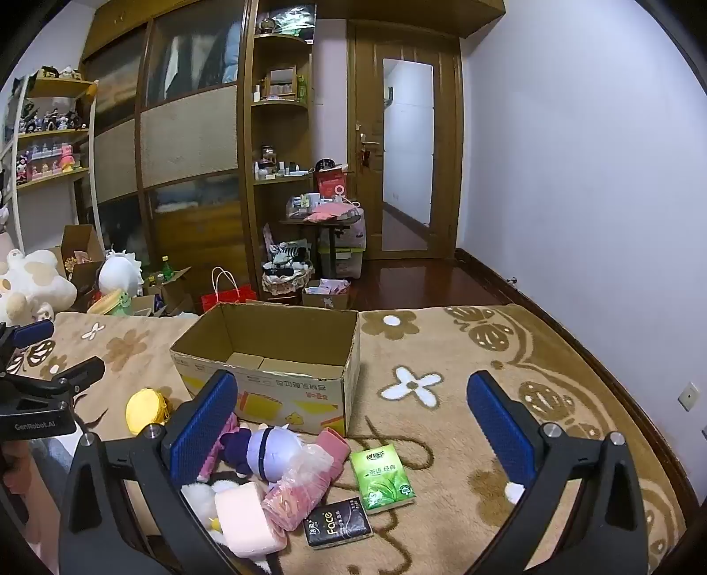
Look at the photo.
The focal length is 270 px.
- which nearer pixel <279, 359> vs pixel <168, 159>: pixel <279, 359>
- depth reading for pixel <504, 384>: 36.5 centimeters
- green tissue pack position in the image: <382, 478>
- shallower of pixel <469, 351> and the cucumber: not in the image
